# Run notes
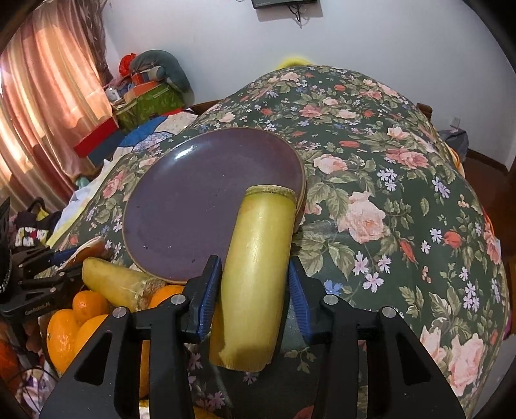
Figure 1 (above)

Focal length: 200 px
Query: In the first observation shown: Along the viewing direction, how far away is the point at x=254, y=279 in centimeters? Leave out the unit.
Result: 9.5
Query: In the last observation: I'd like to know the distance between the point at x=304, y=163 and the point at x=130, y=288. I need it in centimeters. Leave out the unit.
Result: 19.0
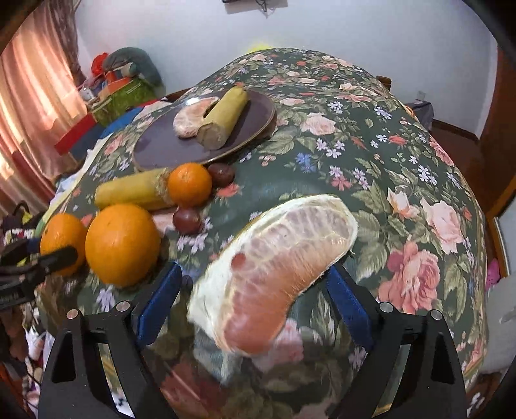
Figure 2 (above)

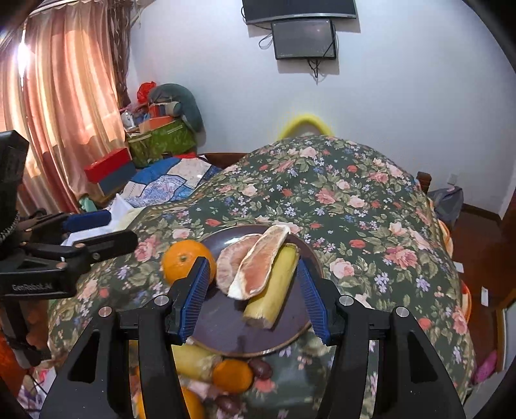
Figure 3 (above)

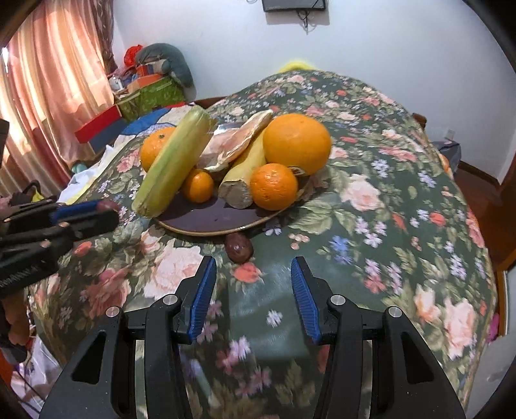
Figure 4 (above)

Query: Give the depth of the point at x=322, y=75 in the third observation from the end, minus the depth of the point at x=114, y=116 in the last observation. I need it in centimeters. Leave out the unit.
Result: -47.3
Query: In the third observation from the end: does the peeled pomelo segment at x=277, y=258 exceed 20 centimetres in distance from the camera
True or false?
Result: false
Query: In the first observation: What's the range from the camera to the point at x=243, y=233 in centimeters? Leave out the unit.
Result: 11.1
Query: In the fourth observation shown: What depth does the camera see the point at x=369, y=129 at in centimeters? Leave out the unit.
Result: 29.0
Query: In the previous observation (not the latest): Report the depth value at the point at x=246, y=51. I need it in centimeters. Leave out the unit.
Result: 106.8
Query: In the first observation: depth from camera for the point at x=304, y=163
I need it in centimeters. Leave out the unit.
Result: 19.3
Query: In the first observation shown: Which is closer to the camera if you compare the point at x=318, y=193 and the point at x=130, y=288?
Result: point at x=130, y=288
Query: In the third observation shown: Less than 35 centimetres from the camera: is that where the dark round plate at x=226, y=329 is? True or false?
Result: true
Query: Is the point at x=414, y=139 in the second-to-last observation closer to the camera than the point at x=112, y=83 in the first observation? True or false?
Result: true
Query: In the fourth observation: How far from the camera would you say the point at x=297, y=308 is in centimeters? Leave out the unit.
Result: 11.7
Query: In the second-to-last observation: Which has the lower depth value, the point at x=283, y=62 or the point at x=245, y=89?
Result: point at x=283, y=62
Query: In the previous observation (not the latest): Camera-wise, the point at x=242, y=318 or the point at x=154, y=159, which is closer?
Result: point at x=242, y=318
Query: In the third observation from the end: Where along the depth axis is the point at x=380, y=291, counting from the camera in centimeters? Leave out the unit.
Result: 10.2
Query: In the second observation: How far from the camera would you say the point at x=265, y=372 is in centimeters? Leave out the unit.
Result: 7.9
